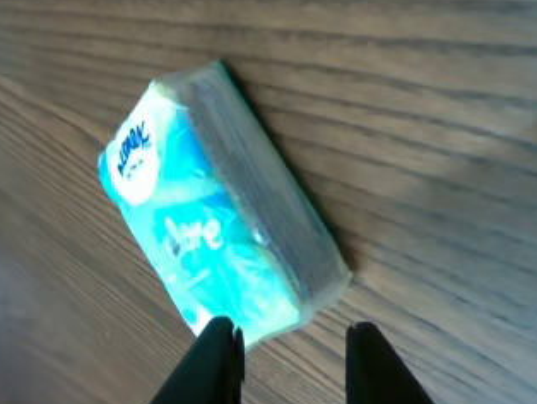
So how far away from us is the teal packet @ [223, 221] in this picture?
14.0 cm.
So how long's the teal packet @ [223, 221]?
7.2 cm.
